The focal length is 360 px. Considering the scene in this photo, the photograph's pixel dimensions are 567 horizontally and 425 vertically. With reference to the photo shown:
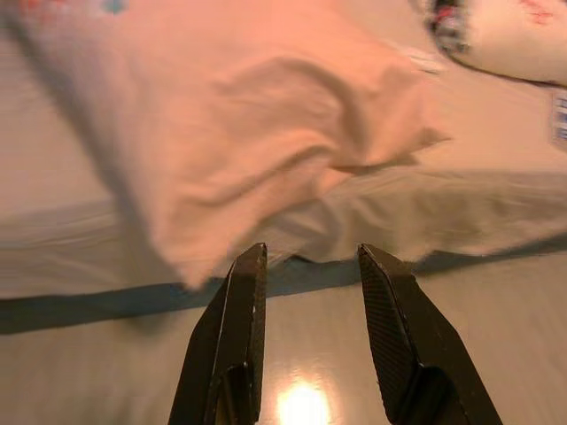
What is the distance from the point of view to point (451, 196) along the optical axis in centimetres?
54.8

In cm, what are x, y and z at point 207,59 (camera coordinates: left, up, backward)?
(7.9, 16.3, -39.3)

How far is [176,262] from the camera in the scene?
0.374m

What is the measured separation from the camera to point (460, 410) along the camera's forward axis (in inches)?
2.45

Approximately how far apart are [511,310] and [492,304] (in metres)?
0.052

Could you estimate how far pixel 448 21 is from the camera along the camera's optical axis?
0.765 metres

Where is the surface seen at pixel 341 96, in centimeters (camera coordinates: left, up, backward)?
(-7.0, 12.8, -40.7)

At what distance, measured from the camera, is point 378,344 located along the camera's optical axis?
3.56 inches

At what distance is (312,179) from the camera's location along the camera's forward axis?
0.431 metres

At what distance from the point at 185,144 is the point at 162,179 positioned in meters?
0.043

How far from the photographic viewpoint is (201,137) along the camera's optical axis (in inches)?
14.57

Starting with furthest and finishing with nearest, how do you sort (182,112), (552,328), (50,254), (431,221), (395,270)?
(552,328) > (431,221) > (50,254) > (182,112) > (395,270)

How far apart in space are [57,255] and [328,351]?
1.918ft

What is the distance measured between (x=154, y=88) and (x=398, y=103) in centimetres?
29.0

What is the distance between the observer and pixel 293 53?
40.6 cm

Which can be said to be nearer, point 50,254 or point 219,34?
point 219,34

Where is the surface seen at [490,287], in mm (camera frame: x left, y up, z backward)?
(-546, -205, -922)

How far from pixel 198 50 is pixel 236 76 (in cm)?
5.8

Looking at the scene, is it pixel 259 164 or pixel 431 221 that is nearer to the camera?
pixel 259 164

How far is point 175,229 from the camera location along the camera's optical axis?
367mm

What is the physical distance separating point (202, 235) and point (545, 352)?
0.934 metres

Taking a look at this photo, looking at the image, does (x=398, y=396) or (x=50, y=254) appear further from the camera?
(x=50, y=254)

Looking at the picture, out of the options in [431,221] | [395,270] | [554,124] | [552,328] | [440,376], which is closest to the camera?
[440,376]
